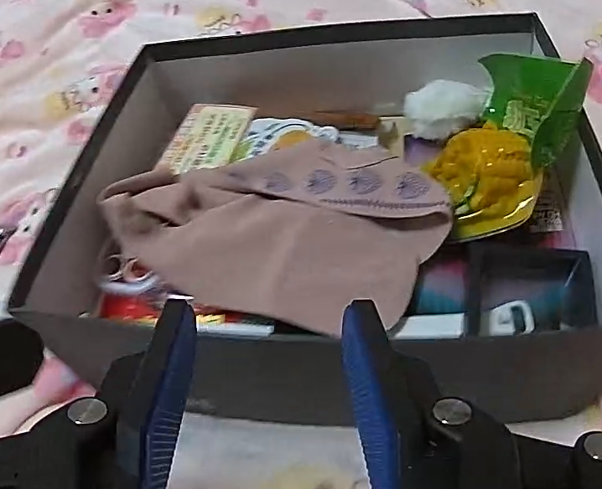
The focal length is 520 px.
Straight-line distance, the brown sock near (275, 231) to the green-and-yellow snack bag near (514, 143): 140 millimetres.
From where the picture was taken, the brown sock near (275, 231) is about 281 millimetres away.
Along the camera's viewing axis, the green-and-yellow snack bag near (514, 143) is 263 millimetres out.
The direct distance between pixel (253, 231) and pixel (538, 132) works out to 160 millimetres.
